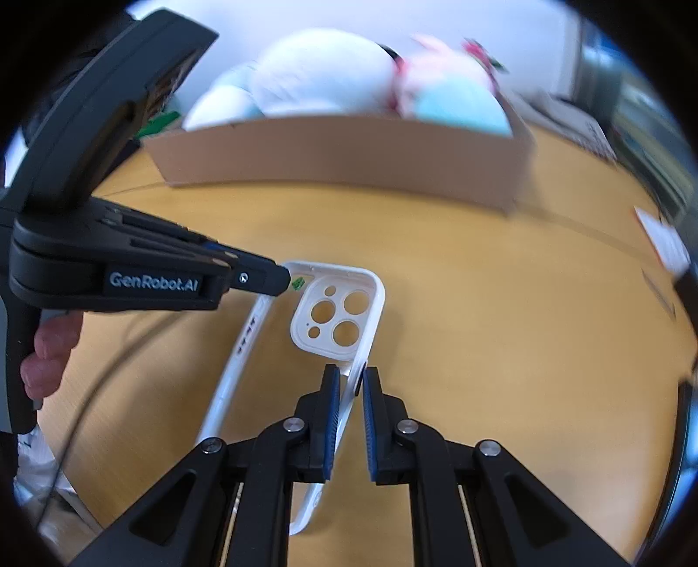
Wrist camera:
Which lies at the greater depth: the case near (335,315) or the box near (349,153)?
The box is farther.
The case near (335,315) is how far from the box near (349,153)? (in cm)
Best guess: 14.6 centimetres.
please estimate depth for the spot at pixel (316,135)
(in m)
About 0.198 metres.
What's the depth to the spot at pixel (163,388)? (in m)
About 0.145 metres from the camera.
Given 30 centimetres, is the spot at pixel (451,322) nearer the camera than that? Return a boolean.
true
